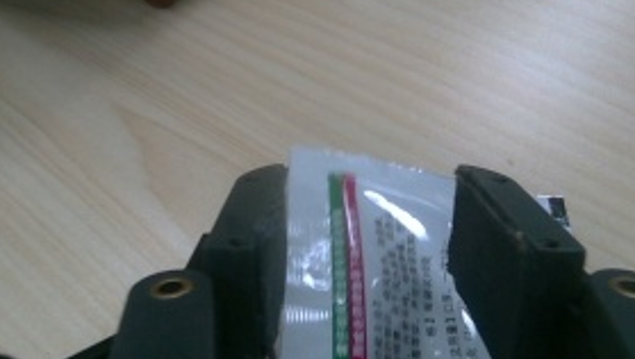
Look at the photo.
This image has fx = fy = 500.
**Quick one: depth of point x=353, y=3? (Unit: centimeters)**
Approximately 20.5 cm.

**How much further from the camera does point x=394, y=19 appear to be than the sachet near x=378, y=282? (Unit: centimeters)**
8.3 cm.

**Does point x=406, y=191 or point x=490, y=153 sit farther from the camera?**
Point x=490, y=153 sits farther back.

